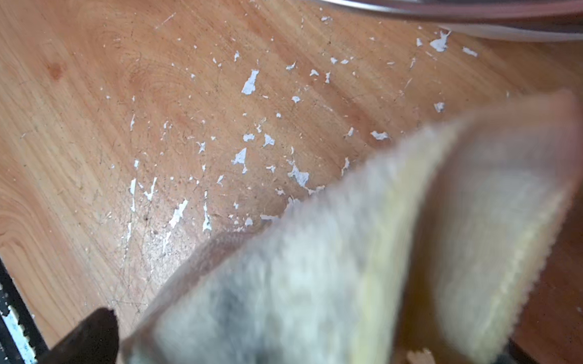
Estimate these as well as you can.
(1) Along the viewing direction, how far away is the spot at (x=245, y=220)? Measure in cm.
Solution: 24.6 centimeters
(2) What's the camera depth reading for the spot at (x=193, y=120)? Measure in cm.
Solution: 25.9 centimeters
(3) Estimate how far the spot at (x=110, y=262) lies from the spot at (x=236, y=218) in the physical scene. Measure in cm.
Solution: 10.0 centimeters
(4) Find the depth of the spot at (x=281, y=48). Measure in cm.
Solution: 25.4 centimeters
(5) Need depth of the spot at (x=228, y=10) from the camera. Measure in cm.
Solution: 26.3 centimeters
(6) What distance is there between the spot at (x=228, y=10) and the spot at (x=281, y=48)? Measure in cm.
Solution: 5.7 centimeters
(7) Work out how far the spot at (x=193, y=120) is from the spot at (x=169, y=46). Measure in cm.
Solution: 6.4 centimeters
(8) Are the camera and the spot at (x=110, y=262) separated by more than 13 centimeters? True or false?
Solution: true
